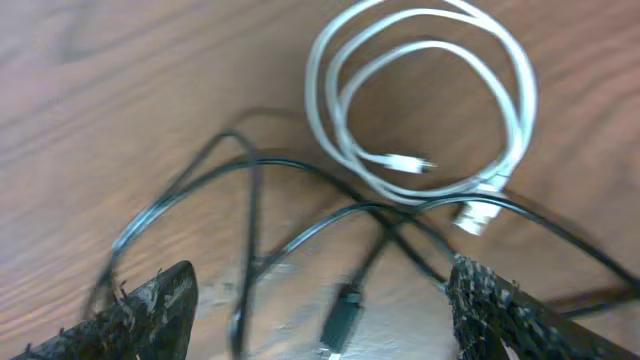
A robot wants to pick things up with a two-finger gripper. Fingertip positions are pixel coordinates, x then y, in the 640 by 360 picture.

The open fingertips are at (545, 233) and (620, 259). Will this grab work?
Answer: No

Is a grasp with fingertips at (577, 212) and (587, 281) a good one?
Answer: No

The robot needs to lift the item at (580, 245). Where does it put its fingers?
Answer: [[552, 268], [591, 211]]

